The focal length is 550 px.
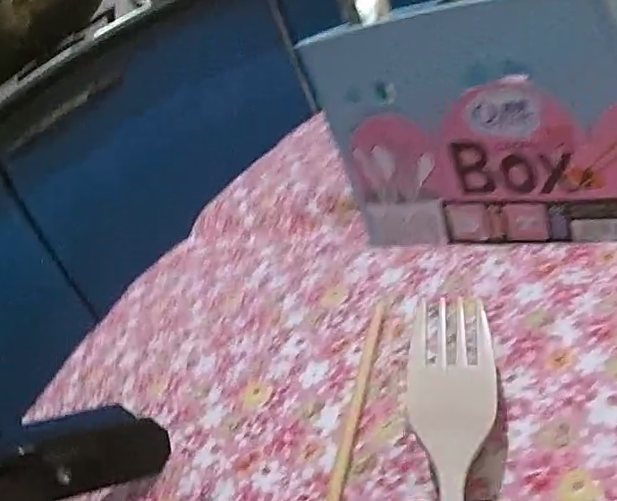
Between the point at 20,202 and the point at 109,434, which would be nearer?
the point at 109,434

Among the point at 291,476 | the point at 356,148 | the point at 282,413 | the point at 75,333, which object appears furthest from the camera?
the point at 75,333

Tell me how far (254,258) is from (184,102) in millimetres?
396

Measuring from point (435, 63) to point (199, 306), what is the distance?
0.606 ft

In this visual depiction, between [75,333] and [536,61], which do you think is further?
[75,333]

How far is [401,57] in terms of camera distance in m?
0.22

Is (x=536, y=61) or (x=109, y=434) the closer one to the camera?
(x=109, y=434)

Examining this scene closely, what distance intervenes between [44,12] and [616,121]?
0.77m

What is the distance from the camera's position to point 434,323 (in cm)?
15.7

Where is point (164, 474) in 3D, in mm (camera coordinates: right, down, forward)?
(-62, 85, 204)

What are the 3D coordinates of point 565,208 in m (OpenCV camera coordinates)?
(0.106, -0.021, 0.214)

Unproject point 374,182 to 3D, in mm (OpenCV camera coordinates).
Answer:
(31, -33, 268)

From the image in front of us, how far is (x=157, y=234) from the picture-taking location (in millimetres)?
688

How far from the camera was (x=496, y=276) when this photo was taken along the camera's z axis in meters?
0.22

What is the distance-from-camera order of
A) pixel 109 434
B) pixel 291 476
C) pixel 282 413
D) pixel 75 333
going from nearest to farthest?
1. pixel 109 434
2. pixel 291 476
3. pixel 282 413
4. pixel 75 333

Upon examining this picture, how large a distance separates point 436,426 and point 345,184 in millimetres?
257

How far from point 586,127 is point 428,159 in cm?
7.2

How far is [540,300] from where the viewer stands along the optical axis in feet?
0.63

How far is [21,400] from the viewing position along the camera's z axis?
655 millimetres

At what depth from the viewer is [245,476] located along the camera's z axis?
0.18 meters

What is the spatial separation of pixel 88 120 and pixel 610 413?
630mm

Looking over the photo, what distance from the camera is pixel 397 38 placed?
21.7 centimetres

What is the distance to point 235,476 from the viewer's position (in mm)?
186
